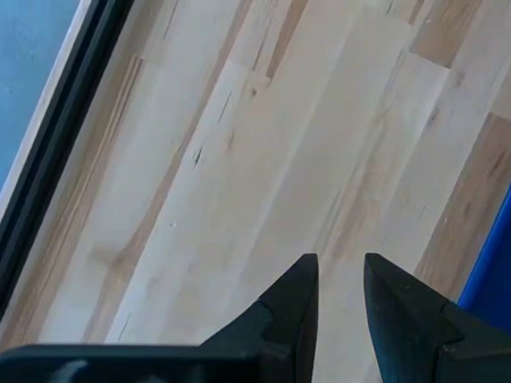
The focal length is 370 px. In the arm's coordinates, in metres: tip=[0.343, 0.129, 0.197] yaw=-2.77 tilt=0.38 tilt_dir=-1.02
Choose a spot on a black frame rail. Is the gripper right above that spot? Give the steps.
Black frame rail: at (65, 125)
Where the gripper would land: (341, 236)
Offset right in the image ~ -0.241 m
Offset up in the image ~ 0.097 m
Image right, in the arm's axes = (cos(yaw), sin(yaw)) = (cos(-2.77), sin(-2.77)) = (-0.932, -0.363)
Image up, in the arm's axes = (-sin(yaw), cos(yaw)) = (0.363, -0.932)
Move = offset right * image right + offset up * image up = -0.241 * (-0.932, -0.363) + 0.097 * (0.363, -0.932) = (0.260, -0.003) m
New position = tip + move = (0.343, 0.129) + (0.260, -0.003) = (0.603, 0.126) m
Length of the move = sqrt(0.260**2 + (-0.003)**2) = 0.260 m
Lined up (within 0.02 m)? 0.260 >= 0.02, so no
